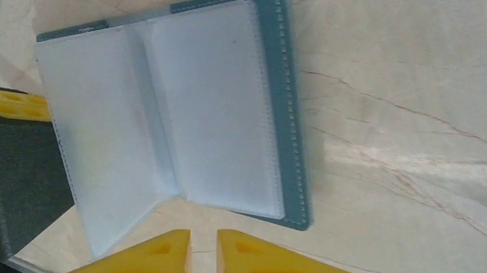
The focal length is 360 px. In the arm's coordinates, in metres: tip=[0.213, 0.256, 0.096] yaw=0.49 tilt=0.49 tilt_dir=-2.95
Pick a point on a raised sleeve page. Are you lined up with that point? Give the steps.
Raised sleeve page: pixel (92, 139)
Where the gripper would land: (273, 152)
Gap right in the image: about -0.065 m
Gap up in the image: about 0.008 m
Image right, in the arm's axes = (cos(yaw), sin(yaw)) = (cos(0.49), sin(0.49)) = (0.882, 0.471)
Image up, in the arm's axes = (-sin(yaw), cos(yaw)) = (-0.471, 0.882)
Move = gap right * image right + gap up * image up = -0.065 * (0.882, 0.471) + 0.008 * (-0.471, 0.882) = (-0.061, -0.024) m
Target = tip + move = (0.213, 0.256) + (-0.061, -0.024) = (0.152, 0.232) m
Distance to move = sqrt((-0.061)^2 + (-0.024)^2) = 0.066 m
Lined up (within 0.02 m)? 0.066 >= 0.02, so no
